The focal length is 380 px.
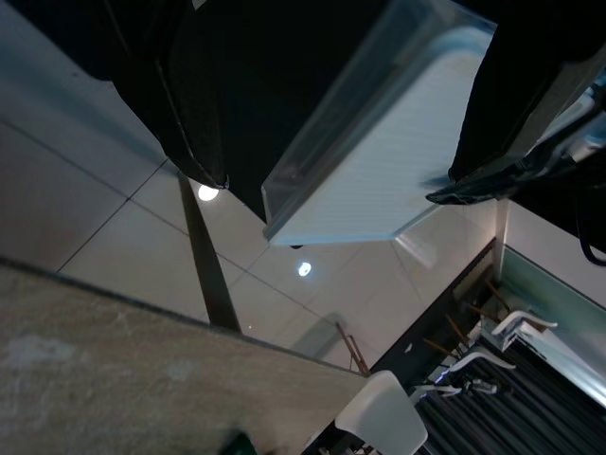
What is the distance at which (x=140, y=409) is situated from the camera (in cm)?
30.2

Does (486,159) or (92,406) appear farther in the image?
(92,406)

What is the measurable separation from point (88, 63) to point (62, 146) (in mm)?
190

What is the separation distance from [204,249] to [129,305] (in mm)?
616

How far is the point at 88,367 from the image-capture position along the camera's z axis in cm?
23.7

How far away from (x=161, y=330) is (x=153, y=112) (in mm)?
218

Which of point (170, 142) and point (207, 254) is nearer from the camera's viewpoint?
point (170, 142)

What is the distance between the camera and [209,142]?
0.091 m

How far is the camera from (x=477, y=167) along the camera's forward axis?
0.093m

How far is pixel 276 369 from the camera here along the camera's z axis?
409 millimetres

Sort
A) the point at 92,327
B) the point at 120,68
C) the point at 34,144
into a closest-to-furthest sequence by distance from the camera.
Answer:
the point at 120,68 → the point at 92,327 → the point at 34,144

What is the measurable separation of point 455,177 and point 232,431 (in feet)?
1.434

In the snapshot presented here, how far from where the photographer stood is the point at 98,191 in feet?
3.010

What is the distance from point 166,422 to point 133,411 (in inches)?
2.04

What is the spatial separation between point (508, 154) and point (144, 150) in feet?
3.164

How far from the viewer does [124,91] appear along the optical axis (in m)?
0.070

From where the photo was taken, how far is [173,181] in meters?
1.022

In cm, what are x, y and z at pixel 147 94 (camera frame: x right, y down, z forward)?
(-2.9, -2.6, 6.9)

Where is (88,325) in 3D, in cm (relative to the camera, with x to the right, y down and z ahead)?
(-12.5, 5.4, 21.7)

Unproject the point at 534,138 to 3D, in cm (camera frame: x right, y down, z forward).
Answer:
(4.9, -2.0, 7.9)

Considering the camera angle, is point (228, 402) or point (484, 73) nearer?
point (484, 73)

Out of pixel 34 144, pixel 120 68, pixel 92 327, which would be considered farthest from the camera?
pixel 34 144

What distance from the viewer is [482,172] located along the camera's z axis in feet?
0.311
